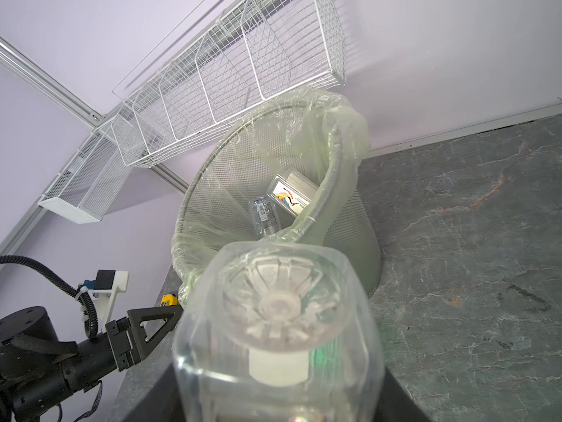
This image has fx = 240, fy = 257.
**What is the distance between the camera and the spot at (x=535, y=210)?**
371mm

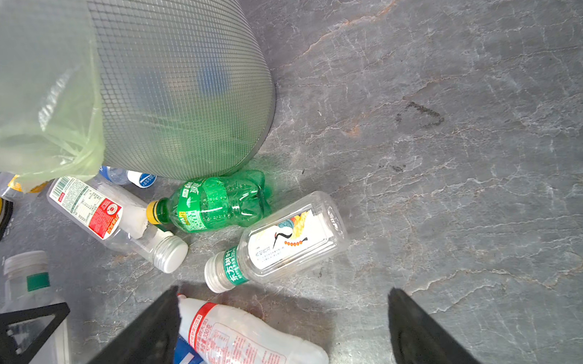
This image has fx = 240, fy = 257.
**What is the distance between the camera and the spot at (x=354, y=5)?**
331mm

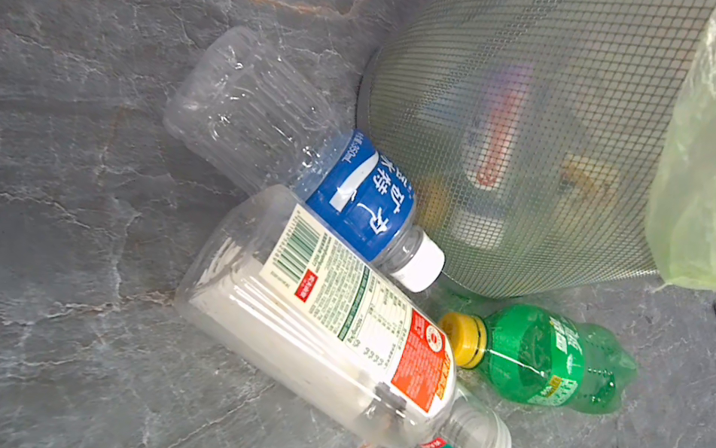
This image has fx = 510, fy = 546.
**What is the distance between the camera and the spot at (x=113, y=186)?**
257mm

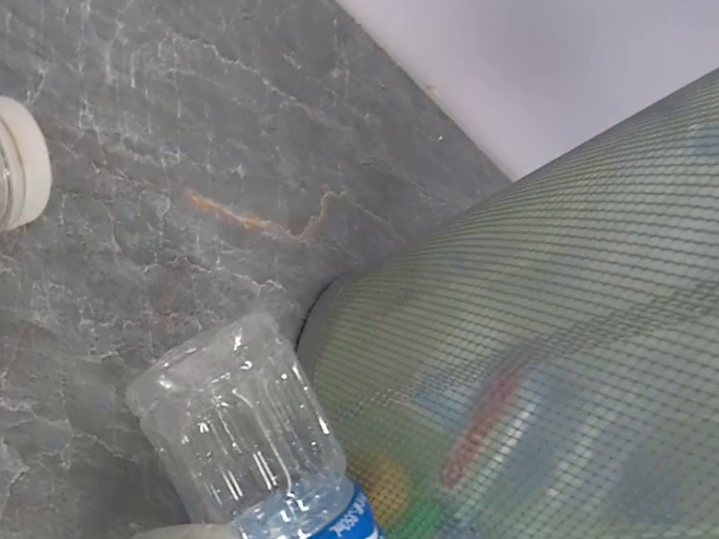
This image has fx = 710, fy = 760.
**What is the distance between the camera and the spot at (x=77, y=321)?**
262mm

